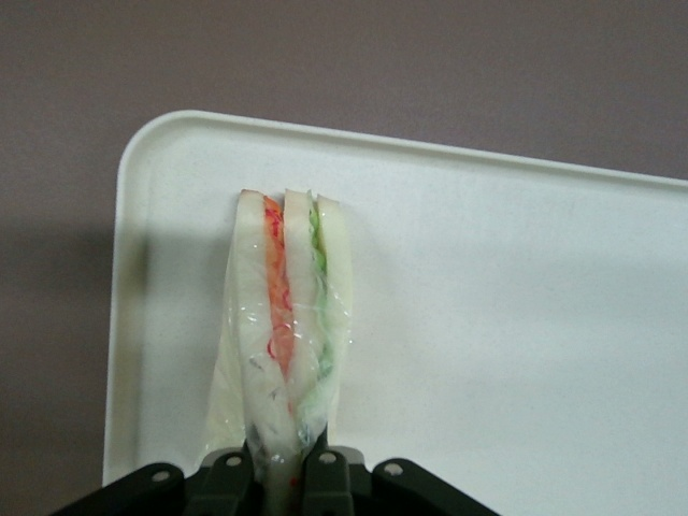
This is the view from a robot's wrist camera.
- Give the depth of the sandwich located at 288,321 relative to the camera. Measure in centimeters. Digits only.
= 15.0
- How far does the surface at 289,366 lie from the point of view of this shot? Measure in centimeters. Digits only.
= 14.0
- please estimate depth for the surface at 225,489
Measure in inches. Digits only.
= 4.0
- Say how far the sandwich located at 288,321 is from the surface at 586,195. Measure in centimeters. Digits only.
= 19.0
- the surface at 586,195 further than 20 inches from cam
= No.
